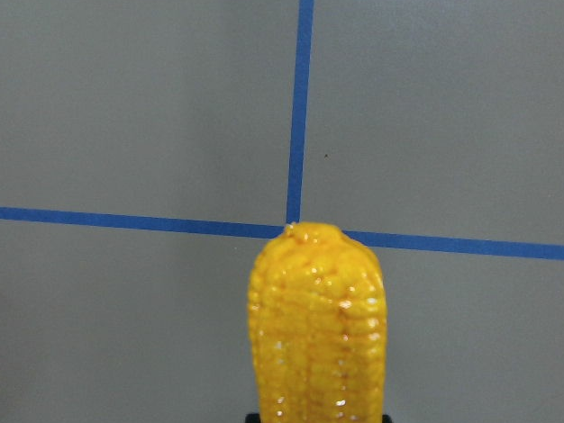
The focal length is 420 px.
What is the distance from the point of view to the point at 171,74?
0.991 ft

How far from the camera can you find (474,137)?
10.98 inches

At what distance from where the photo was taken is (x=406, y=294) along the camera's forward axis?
296 mm

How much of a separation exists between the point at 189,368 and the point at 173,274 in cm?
7.6

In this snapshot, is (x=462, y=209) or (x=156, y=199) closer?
(x=462, y=209)

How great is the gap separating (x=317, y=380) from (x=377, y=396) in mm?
22

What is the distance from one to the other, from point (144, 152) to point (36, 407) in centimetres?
23.6

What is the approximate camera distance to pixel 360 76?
0.935 ft

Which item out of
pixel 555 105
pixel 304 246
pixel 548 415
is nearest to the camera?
pixel 304 246

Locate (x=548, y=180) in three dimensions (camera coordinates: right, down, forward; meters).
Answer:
(0.177, -0.021, 0.275)

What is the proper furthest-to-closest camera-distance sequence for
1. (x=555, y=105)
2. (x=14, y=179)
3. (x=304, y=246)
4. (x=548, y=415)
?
1. (x=14, y=179)
2. (x=548, y=415)
3. (x=555, y=105)
4. (x=304, y=246)

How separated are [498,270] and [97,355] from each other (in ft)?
1.017

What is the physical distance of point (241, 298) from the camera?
313mm

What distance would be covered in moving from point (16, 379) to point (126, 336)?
0.110 meters

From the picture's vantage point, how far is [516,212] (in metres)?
0.280

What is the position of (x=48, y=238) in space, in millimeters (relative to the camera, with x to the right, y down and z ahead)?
(-186, 22, 330)

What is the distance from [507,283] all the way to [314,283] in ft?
0.673

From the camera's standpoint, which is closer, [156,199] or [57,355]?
[156,199]

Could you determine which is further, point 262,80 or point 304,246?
point 262,80

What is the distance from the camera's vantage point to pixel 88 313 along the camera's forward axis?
331 mm

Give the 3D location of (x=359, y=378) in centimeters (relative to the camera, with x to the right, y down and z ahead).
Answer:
(2.6, 5.6, 14.0)

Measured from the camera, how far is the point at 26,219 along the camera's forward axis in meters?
0.330

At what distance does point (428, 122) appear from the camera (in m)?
0.282
